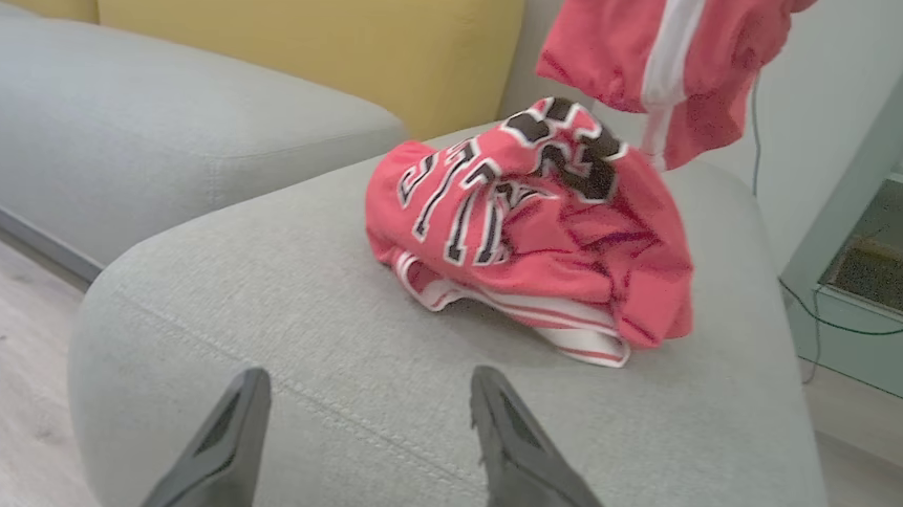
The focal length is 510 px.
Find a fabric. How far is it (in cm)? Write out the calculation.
Pixel: (524, 220)
Edges: (406, 288), (672, 203)
Size in the image = √((672 - 406)² + (288 - 203)²) = 279 px
Real size ≈ 16.9 cm
Distance from the camera = focal length × real size / size in the image = 510 × 16.9 / 279 = 30.9 cm
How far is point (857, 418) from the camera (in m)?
0.985
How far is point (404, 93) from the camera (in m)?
1.057
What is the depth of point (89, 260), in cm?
83.3
